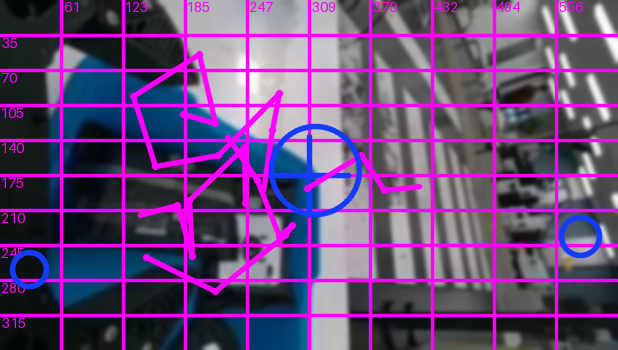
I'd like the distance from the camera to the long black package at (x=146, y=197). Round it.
Approximately 25 centimeters.

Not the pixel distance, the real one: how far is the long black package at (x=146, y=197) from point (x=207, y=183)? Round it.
6 centimeters or so.

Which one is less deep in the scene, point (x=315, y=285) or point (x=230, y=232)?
Going with point (x=230, y=232).

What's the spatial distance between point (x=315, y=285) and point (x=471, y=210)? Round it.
It's about 561 centimeters.

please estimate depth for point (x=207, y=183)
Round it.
Maybe 29 centimeters.

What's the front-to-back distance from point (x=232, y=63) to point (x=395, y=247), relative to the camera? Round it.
212 centimeters, approximately.

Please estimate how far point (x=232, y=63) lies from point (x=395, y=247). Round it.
My estimate is 236 centimeters.

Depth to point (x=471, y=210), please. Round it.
Around 534 centimeters.

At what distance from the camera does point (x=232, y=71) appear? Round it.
I'd estimate 40 centimeters.

